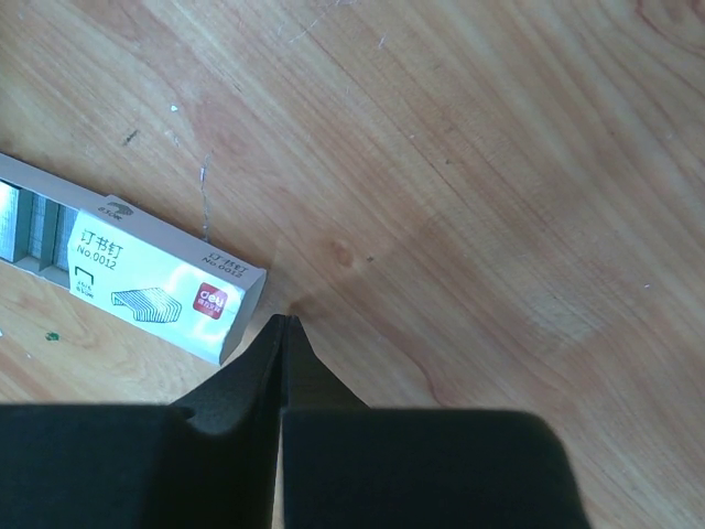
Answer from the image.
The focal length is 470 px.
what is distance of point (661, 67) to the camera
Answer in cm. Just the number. 11.5
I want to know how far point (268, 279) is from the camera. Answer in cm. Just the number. 14.9
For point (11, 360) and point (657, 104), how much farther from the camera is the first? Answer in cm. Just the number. 5.8
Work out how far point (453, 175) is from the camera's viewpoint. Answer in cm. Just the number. 13.0
